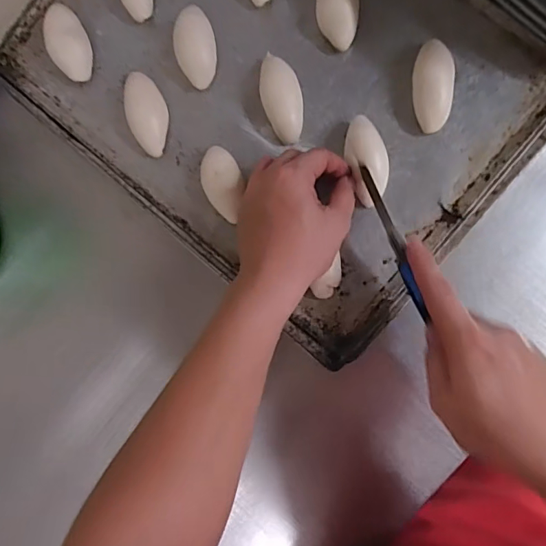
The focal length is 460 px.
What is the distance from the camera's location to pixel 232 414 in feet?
1.033

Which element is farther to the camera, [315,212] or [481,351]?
[315,212]

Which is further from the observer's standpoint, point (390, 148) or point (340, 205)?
point (390, 148)

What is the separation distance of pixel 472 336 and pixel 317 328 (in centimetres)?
14.7

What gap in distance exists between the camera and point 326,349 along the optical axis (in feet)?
1.378

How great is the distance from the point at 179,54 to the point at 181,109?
4.9 cm

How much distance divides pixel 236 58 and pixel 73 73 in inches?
6.34

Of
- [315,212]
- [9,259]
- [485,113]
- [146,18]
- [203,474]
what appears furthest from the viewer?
[9,259]

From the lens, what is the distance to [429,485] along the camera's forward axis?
0.442 m

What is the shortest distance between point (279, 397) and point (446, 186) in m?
0.264

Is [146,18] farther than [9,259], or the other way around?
[9,259]

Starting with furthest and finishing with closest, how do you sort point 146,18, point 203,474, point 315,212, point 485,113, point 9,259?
point 9,259
point 146,18
point 485,113
point 315,212
point 203,474

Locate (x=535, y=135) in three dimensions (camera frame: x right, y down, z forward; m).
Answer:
(0.232, -0.122, 0.407)

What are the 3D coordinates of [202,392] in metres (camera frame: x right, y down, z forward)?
(-0.048, 0.082, 0.316)

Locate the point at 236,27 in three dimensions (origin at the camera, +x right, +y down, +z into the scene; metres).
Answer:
(-0.036, -0.240, 0.449)

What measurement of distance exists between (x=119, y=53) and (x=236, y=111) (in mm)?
136

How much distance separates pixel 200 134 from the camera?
17.73 inches

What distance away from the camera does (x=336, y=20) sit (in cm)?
42.1

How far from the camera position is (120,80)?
1.514 ft

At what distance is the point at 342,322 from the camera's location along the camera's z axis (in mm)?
422

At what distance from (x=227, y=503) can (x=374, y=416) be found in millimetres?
203

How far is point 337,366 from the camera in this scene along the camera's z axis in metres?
0.426

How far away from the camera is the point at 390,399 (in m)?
0.462
